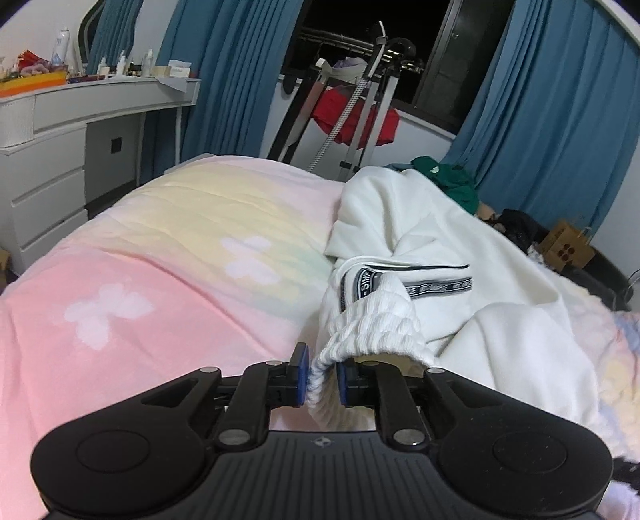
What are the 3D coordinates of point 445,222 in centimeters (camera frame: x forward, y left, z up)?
(45.9, -19.7, 9.3)

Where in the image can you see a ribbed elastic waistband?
(376,320)

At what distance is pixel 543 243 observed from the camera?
1.71 metres

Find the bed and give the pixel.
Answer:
(168, 256)

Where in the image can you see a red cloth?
(352, 116)

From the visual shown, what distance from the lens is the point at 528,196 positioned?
166.1cm

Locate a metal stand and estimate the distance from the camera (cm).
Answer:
(368, 100), 114.2 cm

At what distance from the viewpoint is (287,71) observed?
158.0 centimetres

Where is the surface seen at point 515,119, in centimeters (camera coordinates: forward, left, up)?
(136.7, -116.4, 97.8)

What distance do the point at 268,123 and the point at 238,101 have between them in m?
0.25

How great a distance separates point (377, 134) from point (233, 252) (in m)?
0.98

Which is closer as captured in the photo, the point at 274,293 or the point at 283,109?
the point at 274,293

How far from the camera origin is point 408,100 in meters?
1.66

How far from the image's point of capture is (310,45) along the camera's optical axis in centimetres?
179.1

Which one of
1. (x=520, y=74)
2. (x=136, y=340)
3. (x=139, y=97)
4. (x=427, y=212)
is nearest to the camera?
(x=136, y=340)

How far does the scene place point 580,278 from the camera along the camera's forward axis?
3.365ft

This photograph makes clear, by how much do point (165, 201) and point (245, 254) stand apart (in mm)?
156

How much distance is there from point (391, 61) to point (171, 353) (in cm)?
121.1

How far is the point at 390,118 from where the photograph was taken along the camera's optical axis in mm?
1257

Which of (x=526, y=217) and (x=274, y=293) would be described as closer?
(x=274, y=293)

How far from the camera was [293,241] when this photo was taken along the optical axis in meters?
0.38

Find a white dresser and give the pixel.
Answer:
(60, 144)
